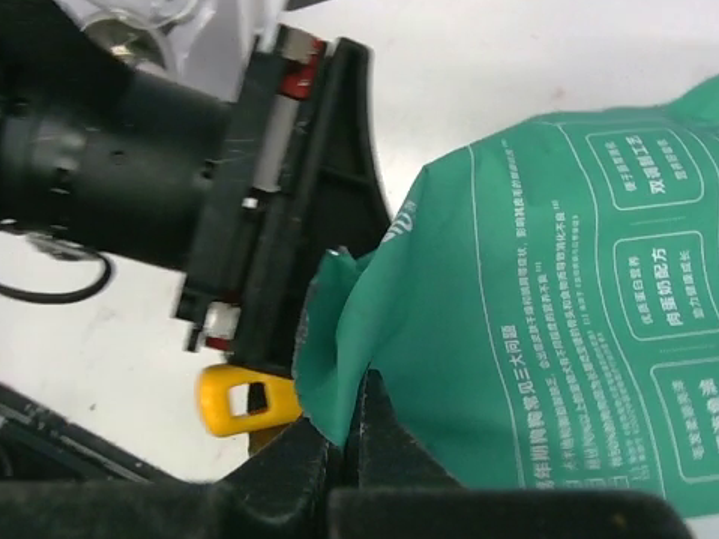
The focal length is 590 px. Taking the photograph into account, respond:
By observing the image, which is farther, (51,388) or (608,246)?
(51,388)

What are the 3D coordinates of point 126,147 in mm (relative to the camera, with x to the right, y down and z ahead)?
(-64, -33, 165)

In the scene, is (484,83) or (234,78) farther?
(234,78)

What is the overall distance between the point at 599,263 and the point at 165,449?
41.1 centimetres

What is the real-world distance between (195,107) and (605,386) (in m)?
0.138

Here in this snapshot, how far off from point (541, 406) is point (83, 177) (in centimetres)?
13.6

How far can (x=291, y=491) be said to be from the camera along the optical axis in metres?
0.076

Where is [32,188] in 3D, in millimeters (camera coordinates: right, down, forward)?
(-88, -22, 163)

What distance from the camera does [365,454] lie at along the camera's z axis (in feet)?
0.296

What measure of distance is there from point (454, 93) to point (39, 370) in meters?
0.431

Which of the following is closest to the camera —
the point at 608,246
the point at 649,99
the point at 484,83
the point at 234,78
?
the point at 608,246

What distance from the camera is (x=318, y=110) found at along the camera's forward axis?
0.176 metres

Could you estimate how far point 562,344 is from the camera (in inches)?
6.16

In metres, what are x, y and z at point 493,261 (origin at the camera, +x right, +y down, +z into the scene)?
(0.038, -0.002, 0.165)

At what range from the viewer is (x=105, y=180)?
16.5cm

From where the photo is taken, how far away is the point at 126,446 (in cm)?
49.3

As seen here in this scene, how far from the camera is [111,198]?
16.7 centimetres

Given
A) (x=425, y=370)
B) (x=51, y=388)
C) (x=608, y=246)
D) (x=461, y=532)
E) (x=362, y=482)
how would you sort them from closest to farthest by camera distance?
(x=461, y=532)
(x=362, y=482)
(x=425, y=370)
(x=608, y=246)
(x=51, y=388)

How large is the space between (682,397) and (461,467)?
0.205 ft

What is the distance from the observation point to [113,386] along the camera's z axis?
501 millimetres

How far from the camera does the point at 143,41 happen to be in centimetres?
45.2

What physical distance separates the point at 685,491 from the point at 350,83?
0.147 metres

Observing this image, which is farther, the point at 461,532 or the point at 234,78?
the point at 234,78
